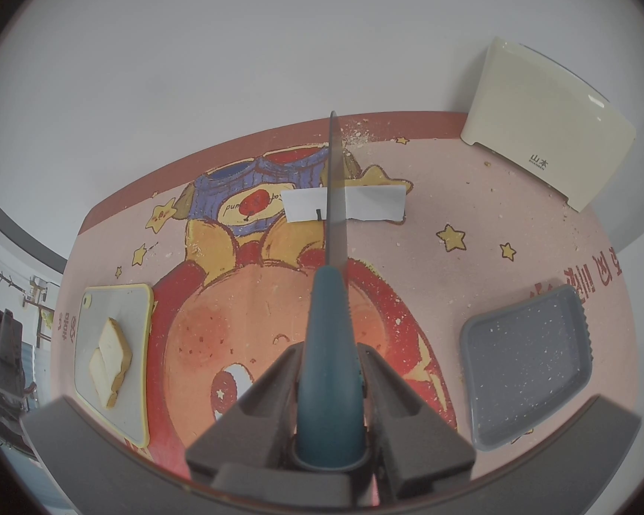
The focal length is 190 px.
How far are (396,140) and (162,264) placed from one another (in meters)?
0.35

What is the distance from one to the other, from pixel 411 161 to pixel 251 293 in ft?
0.78

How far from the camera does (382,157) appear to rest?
0.721 ft

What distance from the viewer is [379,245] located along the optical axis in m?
0.17

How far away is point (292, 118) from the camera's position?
0.920 ft

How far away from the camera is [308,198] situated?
0.583ft

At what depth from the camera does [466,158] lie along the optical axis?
0.659 ft

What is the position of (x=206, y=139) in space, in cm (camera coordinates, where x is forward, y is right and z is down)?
(29.4, -21.9, -21.6)

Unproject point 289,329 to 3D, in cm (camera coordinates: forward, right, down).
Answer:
(15.4, -2.7, 6.0)

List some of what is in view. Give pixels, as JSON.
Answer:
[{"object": "toaster", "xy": [548, 122]}, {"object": "teal handle", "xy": [329, 362]}, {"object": "bread", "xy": [110, 360]}, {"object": "plate", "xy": [527, 362]}]

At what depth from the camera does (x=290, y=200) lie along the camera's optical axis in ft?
0.59

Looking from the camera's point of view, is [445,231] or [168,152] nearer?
[445,231]

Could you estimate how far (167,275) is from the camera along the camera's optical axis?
7.85 inches

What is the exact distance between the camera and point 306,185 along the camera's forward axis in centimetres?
21.8

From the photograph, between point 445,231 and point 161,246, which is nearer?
point 445,231

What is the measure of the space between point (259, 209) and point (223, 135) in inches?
8.48

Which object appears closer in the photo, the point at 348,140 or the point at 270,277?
the point at 270,277

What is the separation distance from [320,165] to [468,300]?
22.0 centimetres
